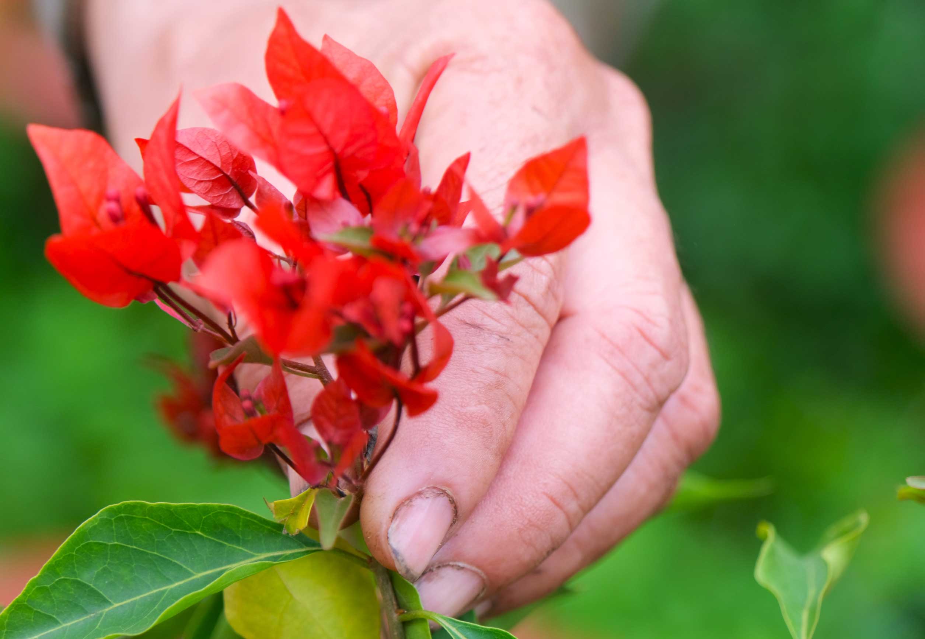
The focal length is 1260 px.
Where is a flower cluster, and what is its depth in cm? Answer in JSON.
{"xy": [320, 250], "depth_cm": 20.4}
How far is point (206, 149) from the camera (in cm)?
22.3
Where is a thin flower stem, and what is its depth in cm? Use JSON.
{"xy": [384, 444], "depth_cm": 23.3}
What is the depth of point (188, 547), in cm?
23.8
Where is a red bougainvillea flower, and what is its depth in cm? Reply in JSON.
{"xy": [103, 219], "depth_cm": 21.2}
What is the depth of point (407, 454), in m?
0.270
